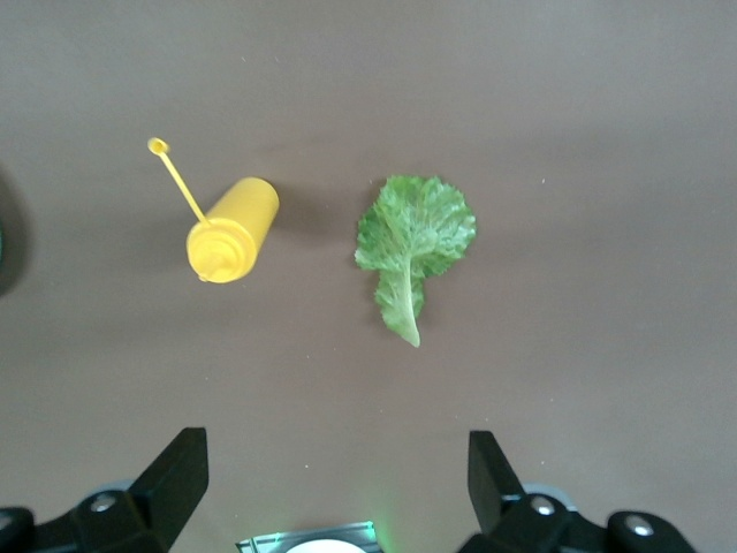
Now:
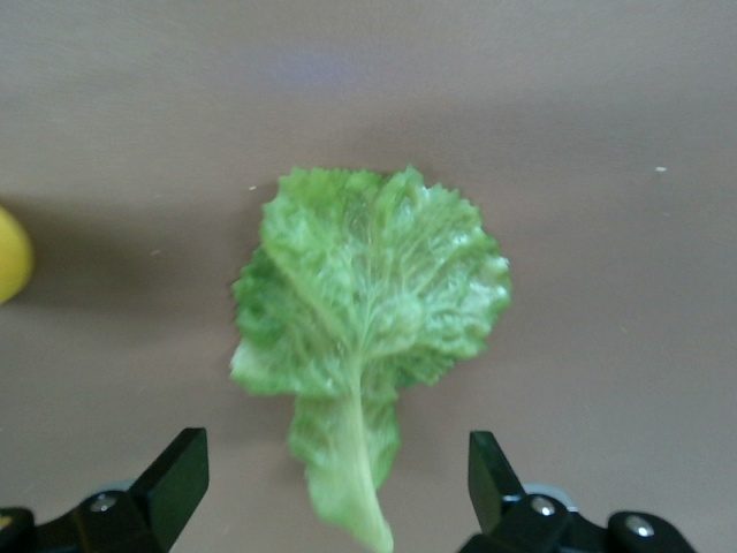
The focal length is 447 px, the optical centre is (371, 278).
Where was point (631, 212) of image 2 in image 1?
[532, 199]
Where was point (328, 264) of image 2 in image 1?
[401, 214]
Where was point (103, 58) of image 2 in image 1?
[321, 130]
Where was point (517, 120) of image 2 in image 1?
[481, 158]
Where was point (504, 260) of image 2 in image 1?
[474, 217]
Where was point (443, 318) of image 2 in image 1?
[446, 240]
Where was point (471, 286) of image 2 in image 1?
[459, 228]
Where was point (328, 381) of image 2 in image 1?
[397, 264]
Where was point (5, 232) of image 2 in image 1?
[275, 195]
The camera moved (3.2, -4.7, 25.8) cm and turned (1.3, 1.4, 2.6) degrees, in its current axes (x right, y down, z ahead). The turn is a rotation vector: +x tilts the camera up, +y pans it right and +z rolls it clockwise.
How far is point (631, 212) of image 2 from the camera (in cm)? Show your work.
Match in image 1: (532, 199)
Lens distortion: small
With the camera's turn undone = (532, 199) rotated by (-1.3, -1.4, -2.6) degrees = (516, 203)
Shift in x = 516 - 631 = -115 px
Pixels from centre = 516 - 371 = 145 px
Depth = (focal length * move right - pixels from centre * move ahead) / shift = (447 * 3.2 - 145 * 25.8) / (-115) = (1430.4 - 3741) / (-115) = -2310.6 / (-115) = 20.1 cm
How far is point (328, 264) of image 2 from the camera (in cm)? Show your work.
Match in image 1: (401, 214)
Lens distortion: small
With the camera's turn undone = (401, 214) rotated by (-1.3, -1.4, -2.6) degrees = (387, 223)
Shift in x = 387 - 328 = 59 px
Pixels from centre = 387 - 371 = 16 px
Depth = (focal length * move right - pixels from centre * move ahead) / shift = (447 * 3.2 - 16 * 25.8) / 59 = (1430.4 - 412.8) / 59 = 1017.6 / 59 = 17.2 cm
